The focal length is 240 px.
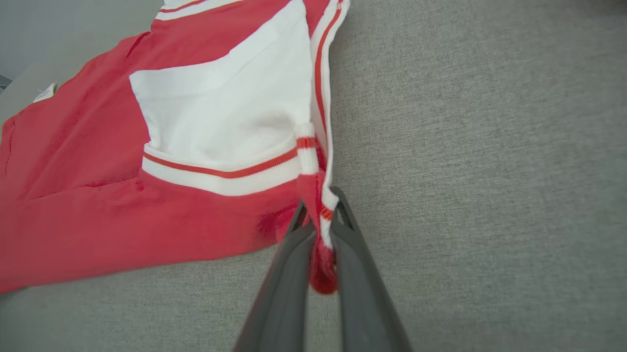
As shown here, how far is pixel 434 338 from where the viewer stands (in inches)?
4.32

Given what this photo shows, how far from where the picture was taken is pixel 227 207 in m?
0.149

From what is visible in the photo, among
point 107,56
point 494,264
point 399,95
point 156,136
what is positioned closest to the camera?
point 494,264

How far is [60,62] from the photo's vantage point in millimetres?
315

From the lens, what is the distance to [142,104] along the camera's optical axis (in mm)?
184

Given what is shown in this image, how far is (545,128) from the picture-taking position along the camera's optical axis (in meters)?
0.116

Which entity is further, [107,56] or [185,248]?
[107,56]

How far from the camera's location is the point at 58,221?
192 mm

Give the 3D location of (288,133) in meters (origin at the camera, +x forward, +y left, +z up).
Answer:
(0.146, 0.014, 0.025)

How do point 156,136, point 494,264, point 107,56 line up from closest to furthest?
1. point 494,264
2. point 156,136
3. point 107,56

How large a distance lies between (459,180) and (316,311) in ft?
0.328

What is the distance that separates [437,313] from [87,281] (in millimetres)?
242

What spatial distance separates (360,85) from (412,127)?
4.2cm

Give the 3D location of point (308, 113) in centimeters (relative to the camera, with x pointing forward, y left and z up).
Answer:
(14.1, 0.2, 3.6)

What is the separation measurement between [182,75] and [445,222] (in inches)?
8.06

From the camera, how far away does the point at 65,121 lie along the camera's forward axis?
0.233m

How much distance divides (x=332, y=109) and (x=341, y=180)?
46 millimetres

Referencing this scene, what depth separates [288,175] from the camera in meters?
0.137

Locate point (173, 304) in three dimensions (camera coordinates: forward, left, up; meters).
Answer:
(0.153, 0.090, -0.084)

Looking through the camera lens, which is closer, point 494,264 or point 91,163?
point 494,264

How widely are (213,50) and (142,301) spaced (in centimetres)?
19.2

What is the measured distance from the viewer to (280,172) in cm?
13.9

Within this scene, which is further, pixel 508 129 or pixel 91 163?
pixel 91 163
